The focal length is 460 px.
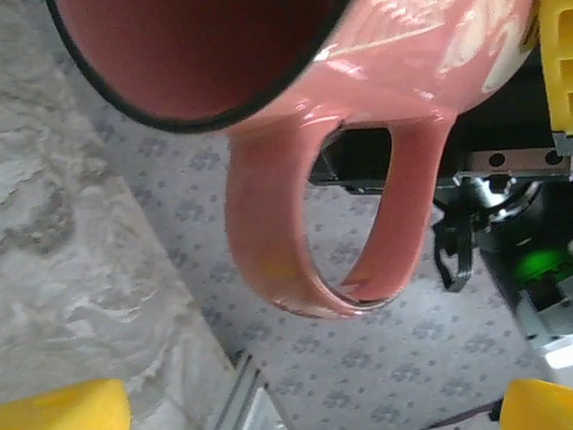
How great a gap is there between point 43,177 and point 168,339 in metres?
0.245

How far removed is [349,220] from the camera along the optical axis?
2.334ft

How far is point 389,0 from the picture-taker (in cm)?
6.4

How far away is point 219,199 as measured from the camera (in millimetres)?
742

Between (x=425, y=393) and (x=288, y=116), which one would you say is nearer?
(x=288, y=116)

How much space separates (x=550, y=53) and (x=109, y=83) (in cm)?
10.9

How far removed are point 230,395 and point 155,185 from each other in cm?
34.8

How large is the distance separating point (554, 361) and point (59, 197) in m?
0.517

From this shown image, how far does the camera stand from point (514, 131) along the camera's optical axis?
16.5 cm

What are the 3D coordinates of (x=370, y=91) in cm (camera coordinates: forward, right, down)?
(8.7, 1.6, -2.3)

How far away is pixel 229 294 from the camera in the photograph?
0.773m

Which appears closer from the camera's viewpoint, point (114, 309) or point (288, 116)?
point (288, 116)

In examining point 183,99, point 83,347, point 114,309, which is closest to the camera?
point 183,99

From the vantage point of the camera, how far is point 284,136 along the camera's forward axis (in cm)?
8.0

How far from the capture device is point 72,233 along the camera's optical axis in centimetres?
52.6

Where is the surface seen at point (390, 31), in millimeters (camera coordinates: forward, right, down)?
(71, 16, -28)

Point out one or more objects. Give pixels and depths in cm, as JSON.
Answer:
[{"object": "handle", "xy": [326, 232], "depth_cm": 72.3}]

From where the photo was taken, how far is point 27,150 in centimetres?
52.1
